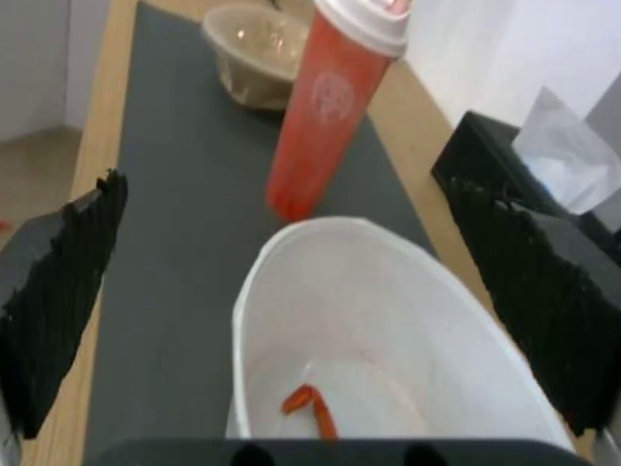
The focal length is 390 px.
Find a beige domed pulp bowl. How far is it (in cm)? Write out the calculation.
Location: (255, 39)
Opposite edges: (236, 101), (260, 6)
Size in the image = √((260 - 236)² + (101 - 6)²) = 98 px
True size ≈ 13.2 cm
Depth = focal length · true size / size in the image = 390 · 13.2 / 98 = 52.5 cm
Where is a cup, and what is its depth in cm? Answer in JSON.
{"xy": [356, 37], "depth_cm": 31.9}
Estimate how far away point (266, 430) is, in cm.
29.2
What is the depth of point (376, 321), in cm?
34.6
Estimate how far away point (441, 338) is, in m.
0.324
